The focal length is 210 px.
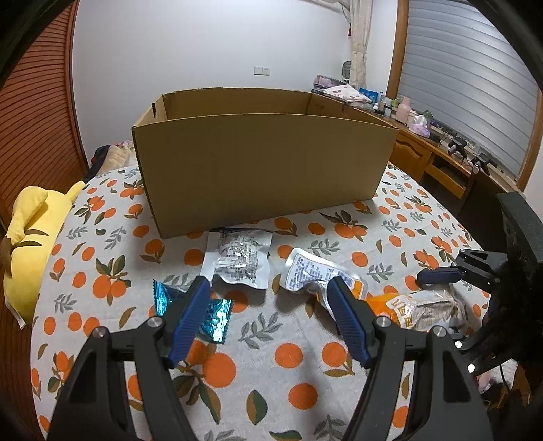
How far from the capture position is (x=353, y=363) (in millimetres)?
128

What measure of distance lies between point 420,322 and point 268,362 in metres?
0.149

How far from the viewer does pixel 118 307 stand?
0.138 metres

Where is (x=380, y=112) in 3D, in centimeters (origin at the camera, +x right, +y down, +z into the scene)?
(99.0, -100.4, 146.9)

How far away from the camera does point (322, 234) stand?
23.4cm

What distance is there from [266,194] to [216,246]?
7.4 centimetres

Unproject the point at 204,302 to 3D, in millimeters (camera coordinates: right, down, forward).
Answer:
(-35, 41, 101)

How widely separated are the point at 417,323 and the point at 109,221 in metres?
0.367

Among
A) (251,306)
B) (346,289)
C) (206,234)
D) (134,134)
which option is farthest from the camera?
(206,234)

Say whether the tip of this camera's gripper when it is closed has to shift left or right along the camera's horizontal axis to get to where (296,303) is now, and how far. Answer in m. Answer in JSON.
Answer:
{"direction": "right", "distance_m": 0.023}

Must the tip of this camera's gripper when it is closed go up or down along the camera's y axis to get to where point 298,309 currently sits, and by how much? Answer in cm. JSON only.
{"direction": "down", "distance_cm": 3.6}

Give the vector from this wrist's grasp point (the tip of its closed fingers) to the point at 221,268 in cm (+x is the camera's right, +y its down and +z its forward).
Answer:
(-3.9, 0.1, 3.6)

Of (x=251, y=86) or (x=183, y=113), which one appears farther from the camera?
(x=251, y=86)

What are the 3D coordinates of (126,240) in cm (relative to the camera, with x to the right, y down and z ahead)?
(-16.3, 1.7, 19.5)

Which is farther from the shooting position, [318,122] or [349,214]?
[349,214]

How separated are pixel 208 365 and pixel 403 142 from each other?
5.262 feet

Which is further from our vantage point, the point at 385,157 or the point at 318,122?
the point at 385,157

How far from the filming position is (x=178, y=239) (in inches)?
8.17

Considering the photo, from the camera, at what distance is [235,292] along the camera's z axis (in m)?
0.170

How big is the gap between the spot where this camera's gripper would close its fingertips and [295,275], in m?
0.046

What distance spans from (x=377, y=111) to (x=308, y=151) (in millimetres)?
1837

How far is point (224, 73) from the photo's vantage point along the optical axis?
1568mm

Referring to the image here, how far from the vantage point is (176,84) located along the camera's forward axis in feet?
4.791

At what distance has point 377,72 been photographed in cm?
146.5

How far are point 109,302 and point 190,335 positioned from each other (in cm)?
12.7

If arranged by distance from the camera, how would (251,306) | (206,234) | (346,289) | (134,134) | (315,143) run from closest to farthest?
1. (346,289)
2. (134,134)
3. (251,306)
4. (315,143)
5. (206,234)

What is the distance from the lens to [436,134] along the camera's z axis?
1144mm
